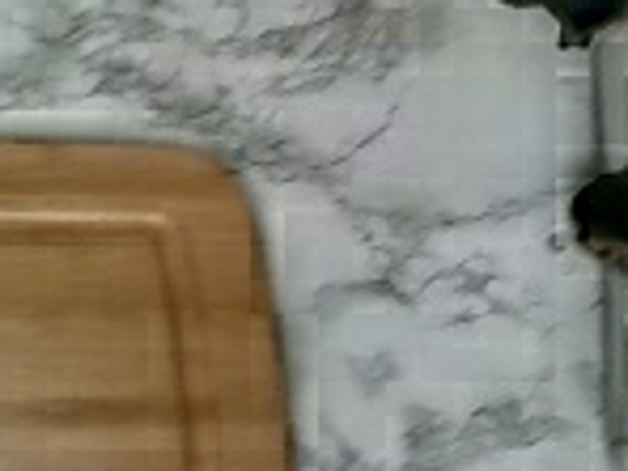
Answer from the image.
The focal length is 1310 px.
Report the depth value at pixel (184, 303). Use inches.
13.3 in
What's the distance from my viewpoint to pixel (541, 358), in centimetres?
36.3 cm
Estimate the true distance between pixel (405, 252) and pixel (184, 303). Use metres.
0.066 m
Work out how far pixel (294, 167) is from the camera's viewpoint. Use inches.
14.4 in
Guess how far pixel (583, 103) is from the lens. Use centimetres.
37.8 cm
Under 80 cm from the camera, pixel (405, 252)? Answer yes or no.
Yes
